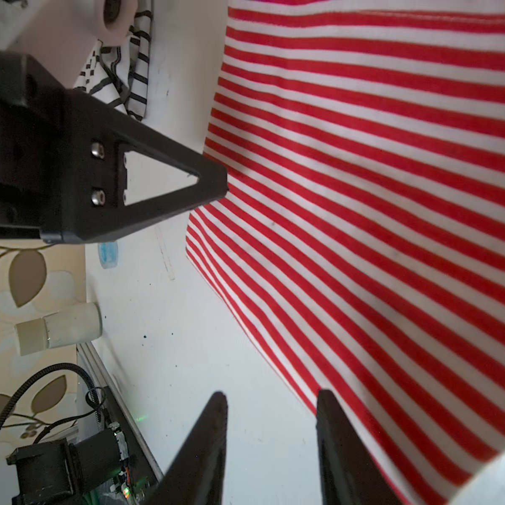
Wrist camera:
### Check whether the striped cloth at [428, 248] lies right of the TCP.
Yes

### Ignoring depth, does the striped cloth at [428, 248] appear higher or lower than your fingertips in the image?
Higher

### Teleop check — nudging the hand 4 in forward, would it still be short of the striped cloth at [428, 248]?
No

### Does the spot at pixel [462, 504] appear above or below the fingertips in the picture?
Below

